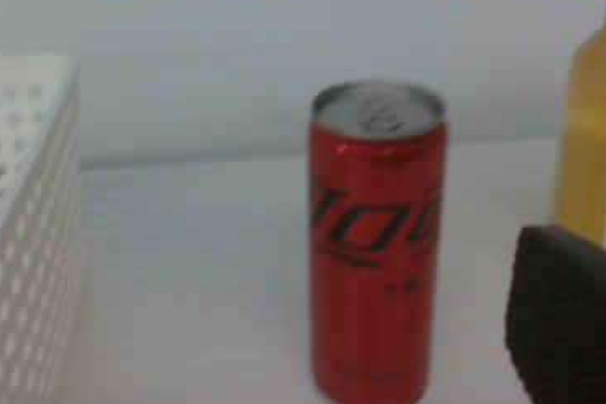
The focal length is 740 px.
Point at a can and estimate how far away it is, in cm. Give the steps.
Location: (372, 243)
Edge pixels: (310, 245), (438, 245)
Apparent size = 438 - 310 = 128 px
Real size: about 5.3 cm
Distance = focal length * real size / apparent size = 740 * 5.3 / 128 = 30.6 cm
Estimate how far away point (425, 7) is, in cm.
57.4
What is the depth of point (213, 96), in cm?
60.7
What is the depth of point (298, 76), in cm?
60.0
